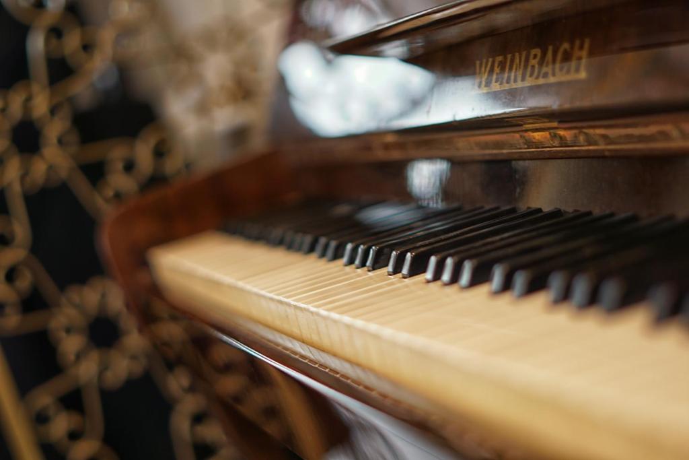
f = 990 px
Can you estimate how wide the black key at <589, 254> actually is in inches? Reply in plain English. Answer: Best guess: 0.3 inches.
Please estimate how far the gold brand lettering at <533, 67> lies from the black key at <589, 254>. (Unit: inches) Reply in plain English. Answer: Around 5.6 inches.
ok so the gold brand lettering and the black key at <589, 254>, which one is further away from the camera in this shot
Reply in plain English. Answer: I'd go with the gold brand lettering.
